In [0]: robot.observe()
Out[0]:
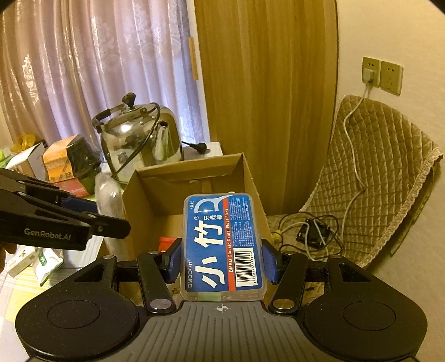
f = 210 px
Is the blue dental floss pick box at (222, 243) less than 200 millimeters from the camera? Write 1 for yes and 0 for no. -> 1
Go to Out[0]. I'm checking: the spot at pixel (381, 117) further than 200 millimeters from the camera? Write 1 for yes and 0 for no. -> 1
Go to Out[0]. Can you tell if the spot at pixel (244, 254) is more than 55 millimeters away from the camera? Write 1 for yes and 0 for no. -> 1
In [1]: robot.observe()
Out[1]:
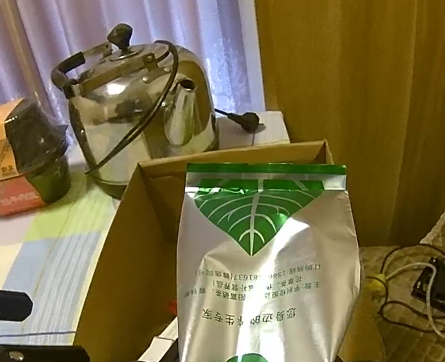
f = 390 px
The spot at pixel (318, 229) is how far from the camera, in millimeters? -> 132
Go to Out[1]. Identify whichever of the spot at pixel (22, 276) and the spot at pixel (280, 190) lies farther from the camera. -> spot at pixel (22, 276)
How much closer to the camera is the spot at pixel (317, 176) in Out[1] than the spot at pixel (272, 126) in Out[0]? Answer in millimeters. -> 590
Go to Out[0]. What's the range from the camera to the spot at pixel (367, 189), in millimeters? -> 517
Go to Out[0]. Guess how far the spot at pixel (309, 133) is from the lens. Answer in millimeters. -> 779
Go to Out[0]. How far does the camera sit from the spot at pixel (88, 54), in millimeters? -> 1073
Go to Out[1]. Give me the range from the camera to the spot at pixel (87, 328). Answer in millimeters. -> 278
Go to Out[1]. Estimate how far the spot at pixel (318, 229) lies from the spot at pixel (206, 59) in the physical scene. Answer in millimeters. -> 1531
